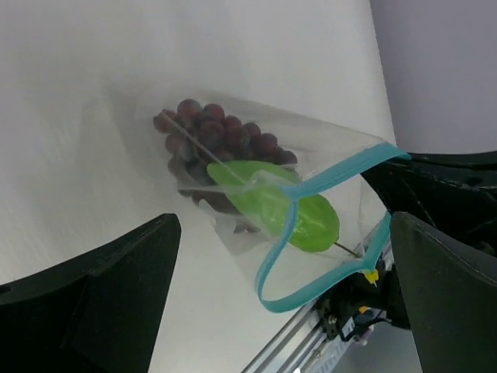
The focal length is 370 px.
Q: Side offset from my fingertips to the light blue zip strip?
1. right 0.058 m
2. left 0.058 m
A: 1
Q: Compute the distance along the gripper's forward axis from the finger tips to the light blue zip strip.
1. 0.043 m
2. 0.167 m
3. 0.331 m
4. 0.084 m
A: 4
